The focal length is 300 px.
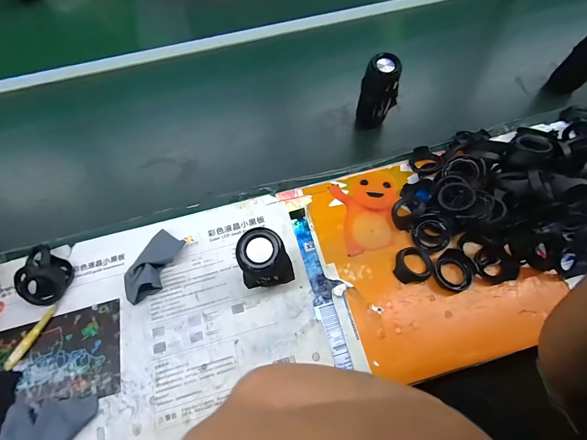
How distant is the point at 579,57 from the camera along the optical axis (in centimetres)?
64.2

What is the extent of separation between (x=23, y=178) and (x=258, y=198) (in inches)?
45.92

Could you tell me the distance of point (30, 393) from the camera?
0.451m

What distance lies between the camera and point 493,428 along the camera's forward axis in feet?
1.291

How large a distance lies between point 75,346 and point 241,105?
2.592 ft

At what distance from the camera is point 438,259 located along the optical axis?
0.503m

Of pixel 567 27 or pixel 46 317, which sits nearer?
pixel 46 317

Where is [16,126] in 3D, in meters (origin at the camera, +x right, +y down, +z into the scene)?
(-1.015, -0.344, 1.091)

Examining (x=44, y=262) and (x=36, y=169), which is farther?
(x=36, y=169)

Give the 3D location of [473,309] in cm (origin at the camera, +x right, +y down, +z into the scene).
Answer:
(29.1, 14.5, 48.1)

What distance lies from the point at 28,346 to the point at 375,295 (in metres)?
0.568

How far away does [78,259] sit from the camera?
1.779 feet

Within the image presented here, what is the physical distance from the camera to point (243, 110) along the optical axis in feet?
3.247

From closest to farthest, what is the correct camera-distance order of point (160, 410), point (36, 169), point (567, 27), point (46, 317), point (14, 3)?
point (160, 410), point (46, 317), point (567, 27), point (14, 3), point (36, 169)

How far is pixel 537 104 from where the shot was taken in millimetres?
755

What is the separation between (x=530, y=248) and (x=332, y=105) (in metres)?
0.678

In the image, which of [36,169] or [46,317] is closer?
[46,317]

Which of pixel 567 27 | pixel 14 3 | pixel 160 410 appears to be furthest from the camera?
pixel 14 3

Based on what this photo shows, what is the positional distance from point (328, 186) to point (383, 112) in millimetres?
210

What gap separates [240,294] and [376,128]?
468 millimetres

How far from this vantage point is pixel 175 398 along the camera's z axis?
0.442 metres

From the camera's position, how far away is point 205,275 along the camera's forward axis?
52.5 cm

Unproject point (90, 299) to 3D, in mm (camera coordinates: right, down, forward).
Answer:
(-347, 137, 510)
